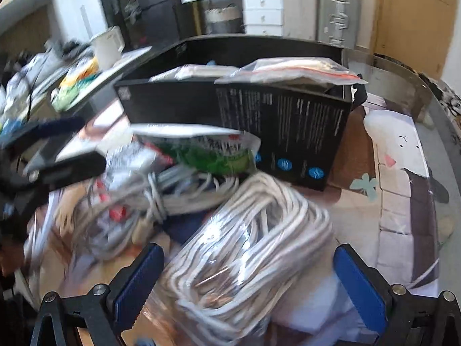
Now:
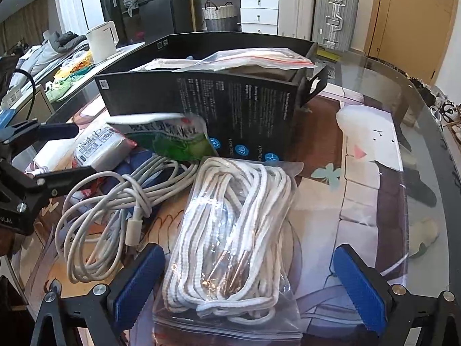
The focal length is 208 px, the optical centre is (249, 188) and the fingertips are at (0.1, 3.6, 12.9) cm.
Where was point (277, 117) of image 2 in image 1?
[328, 133]
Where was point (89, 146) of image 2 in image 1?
[116, 163]
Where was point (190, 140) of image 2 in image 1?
[233, 156]
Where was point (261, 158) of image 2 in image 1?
[305, 173]
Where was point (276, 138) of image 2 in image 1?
[324, 154]
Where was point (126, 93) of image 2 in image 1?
[152, 104]
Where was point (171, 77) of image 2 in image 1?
[210, 90]
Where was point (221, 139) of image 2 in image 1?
[263, 153]
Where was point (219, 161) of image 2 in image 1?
[266, 182]
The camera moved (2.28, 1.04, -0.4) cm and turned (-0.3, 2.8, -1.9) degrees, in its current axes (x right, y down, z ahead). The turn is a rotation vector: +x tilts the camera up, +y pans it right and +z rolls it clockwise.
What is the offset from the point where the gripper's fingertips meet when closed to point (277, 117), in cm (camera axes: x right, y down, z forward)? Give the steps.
In image 1: (328, 133)
Lens distortion: too large to triangulate
Depth: about 10.9 cm
Right of the camera: about 1.6 cm
Down from the camera: about -3.9 cm
From the fingertips = (right, down, depth) - fingertips = (1.6, -3.9, 10.9) - (0.1, 3.6, 12.9) = (1.5, -7.5, -2.0) cm
Between the fingers? no
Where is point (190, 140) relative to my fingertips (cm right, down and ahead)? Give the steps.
In image 1: (233, 156)
Lens distortion: too large to triangulate
Depth: about 11.9 cm
Right of the camera: about -3.6 cm
Down from the camera: about -2.9 cm
From the fingertips = (right, down, depth) - fingertips = (-3.6, -2.9, 11.9) - (0.1, 3.6, 12.9) = (-3.7, -6.5, -1.0) cm
Between the fingers? no
